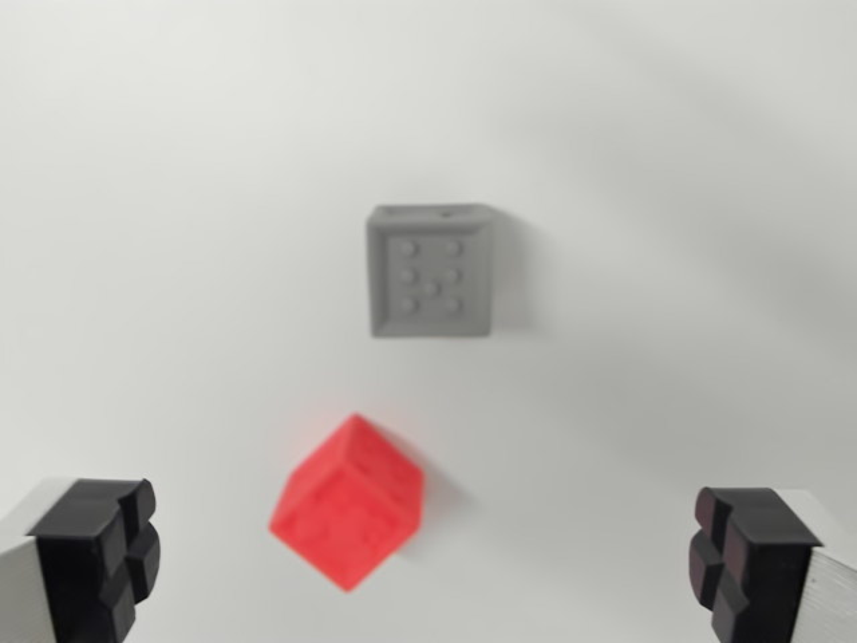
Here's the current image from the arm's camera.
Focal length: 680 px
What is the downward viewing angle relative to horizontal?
74 deg
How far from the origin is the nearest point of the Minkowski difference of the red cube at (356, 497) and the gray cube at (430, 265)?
6.4cm
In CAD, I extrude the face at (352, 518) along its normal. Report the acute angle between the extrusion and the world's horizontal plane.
86 deg
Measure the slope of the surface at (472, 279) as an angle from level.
6 deg
